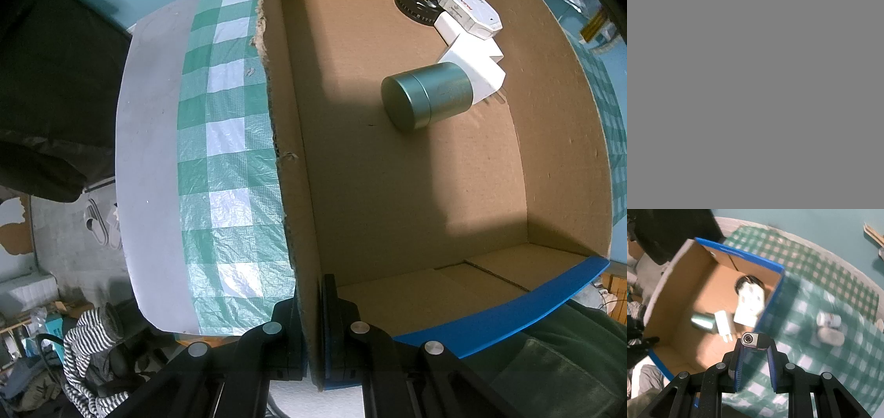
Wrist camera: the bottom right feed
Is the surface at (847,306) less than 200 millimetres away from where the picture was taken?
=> no
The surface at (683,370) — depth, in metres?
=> 0.243
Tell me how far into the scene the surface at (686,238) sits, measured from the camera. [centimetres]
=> 65.1
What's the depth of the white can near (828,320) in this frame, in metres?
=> 0.237
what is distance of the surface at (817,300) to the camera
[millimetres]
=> 275
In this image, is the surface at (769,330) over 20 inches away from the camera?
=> no
